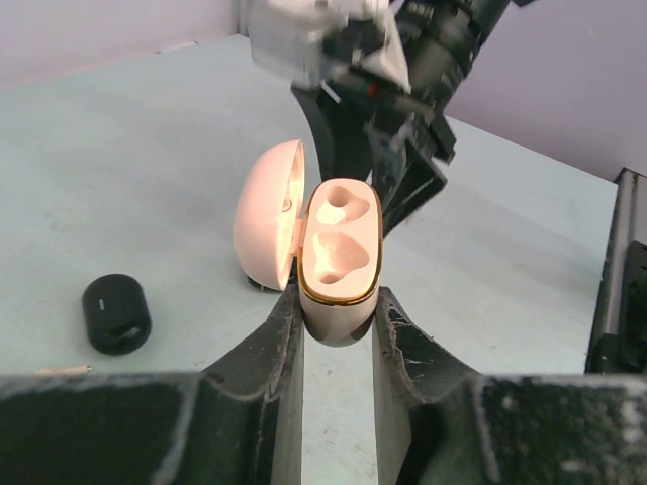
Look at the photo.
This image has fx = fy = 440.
| d_depth(the spot at pixel [306, 271], the spot at pixel [144, 389]) | 0.075 m |
| sensor-to-spot at pixel [140, 442] distance | 0.035 m |
| the spot at pixel [426, 319] z distance from camera | 0.358 m |
| farther one between the spot at pixel [512, 108] and the spot at pixel [469, 39] | the spot at pixel [512, 108] |
| the spot at pixel [466, 262] distance to camera | 0.420 m |
